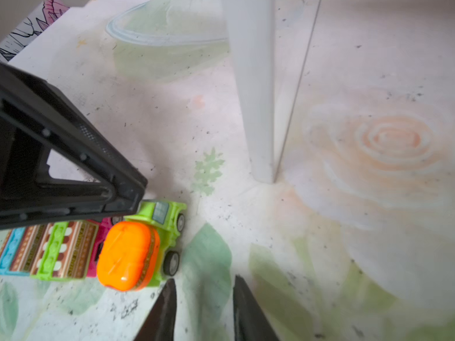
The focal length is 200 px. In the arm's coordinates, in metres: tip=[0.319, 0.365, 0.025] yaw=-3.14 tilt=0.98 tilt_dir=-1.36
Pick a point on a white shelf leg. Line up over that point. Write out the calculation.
White shelf leg: pixel (251, 83)
Where the gripper would land: (210, 288)
Error right in the image ≈ 0.034 m
Error up in the image ≈ 0.053 m
Image right, in the arm's axes = (cos(yaw), sin(yaw)) = (cos(-3.14), sin(-3.14)) = (-1.000, -0.002)
Image up, in the arm's axes = (-sin(yaw), cos(yaw)) = (0.002, -1.000)
Move = error right * image right + error up * image up = 0.034 * (-1.000, -0.002) + 0.053 * (0.002, -1.000) = (-0.034, -0.053) m
Target = tip + move = (0.319, 0.365) + (-0.034, -0.053) = (0.285, 0.312) m
Length of the move = sqrt((-0.034)^2 + (-0.053)^2) = 0.063 m
Lined up before the move (within 0.02 m)? 0.063 >= 0.02, so no
